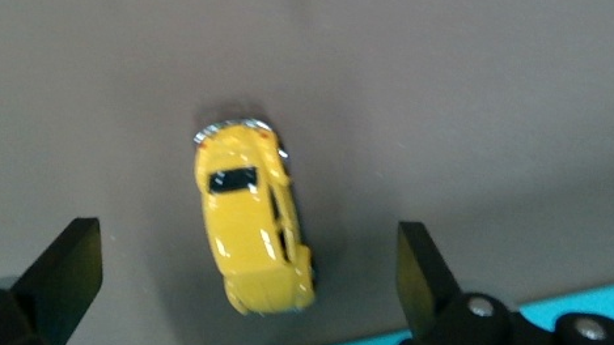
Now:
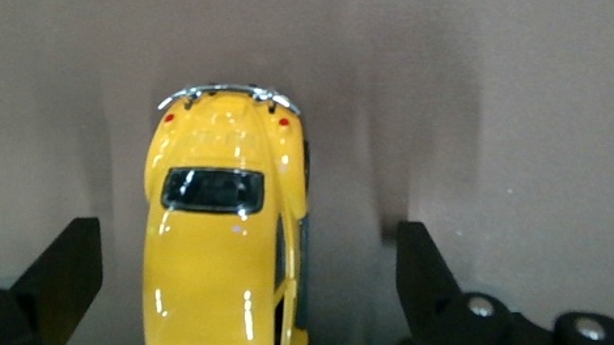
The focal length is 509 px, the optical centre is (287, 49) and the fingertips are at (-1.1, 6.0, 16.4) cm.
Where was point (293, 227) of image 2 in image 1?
[281, 190]
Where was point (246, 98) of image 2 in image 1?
[240, 127]
